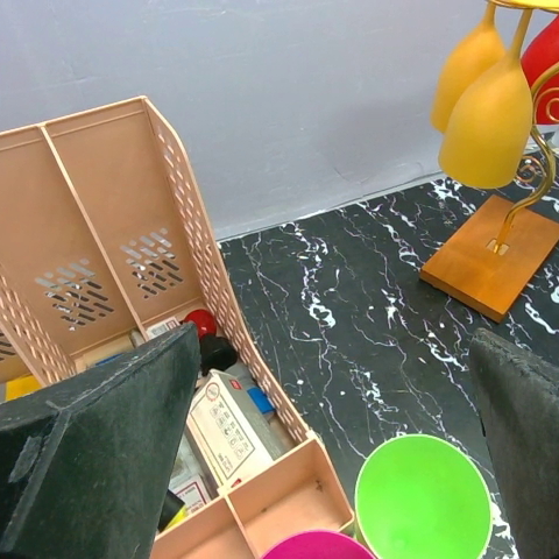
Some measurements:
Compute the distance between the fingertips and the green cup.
Approximately 9.0 in.
